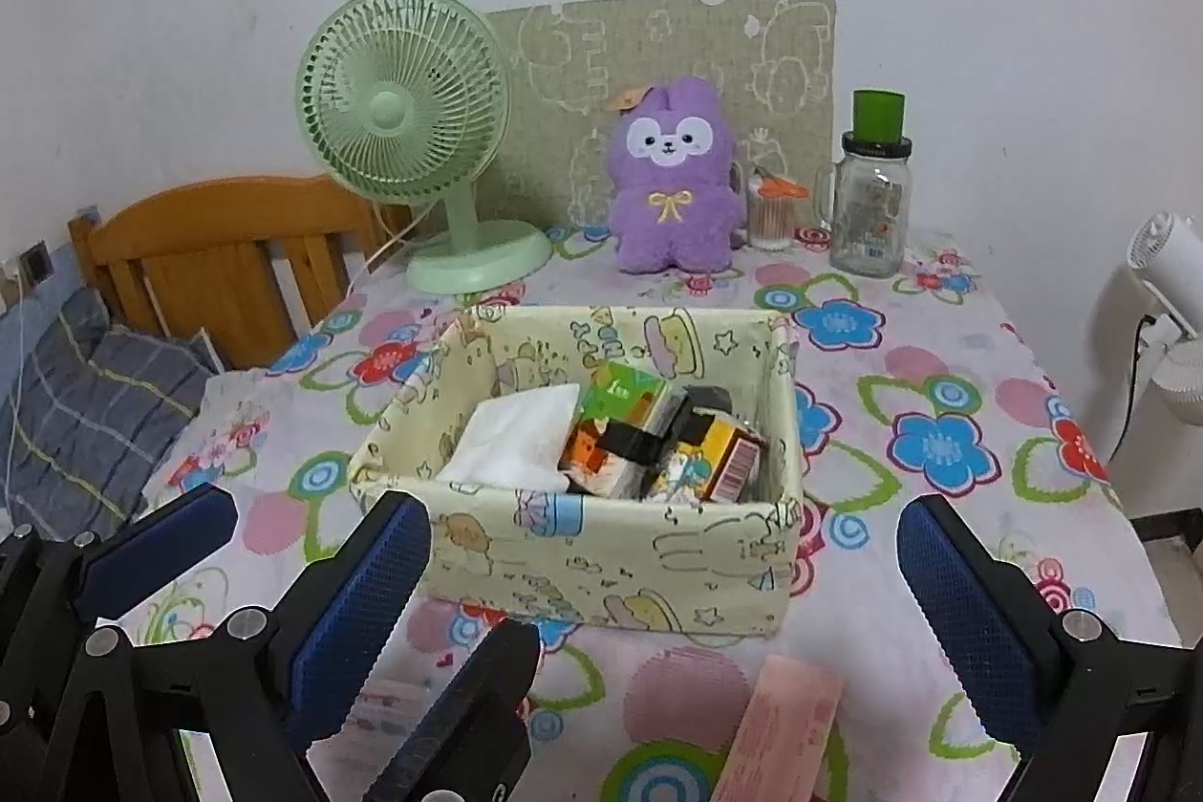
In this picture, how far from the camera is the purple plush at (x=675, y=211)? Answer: About 58.0 centimeters
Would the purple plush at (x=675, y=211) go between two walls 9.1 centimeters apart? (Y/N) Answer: N
